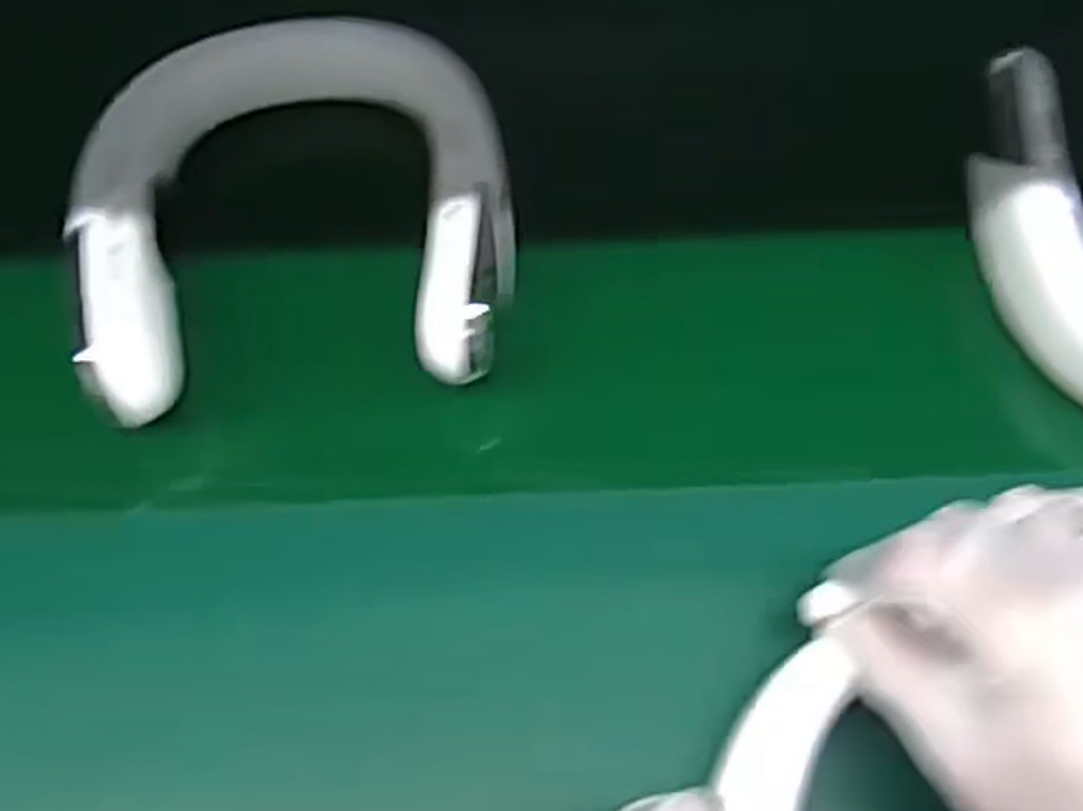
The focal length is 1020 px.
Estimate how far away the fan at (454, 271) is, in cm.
46.4
